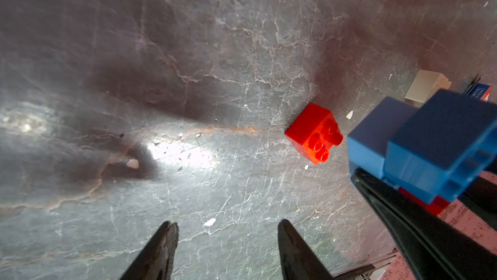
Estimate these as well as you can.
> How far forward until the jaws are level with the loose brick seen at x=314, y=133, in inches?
About 2.3 in.
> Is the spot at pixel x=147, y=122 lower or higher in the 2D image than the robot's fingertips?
Higher.
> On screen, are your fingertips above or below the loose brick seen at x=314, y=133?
Below.
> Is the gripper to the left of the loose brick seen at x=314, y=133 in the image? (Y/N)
Y.
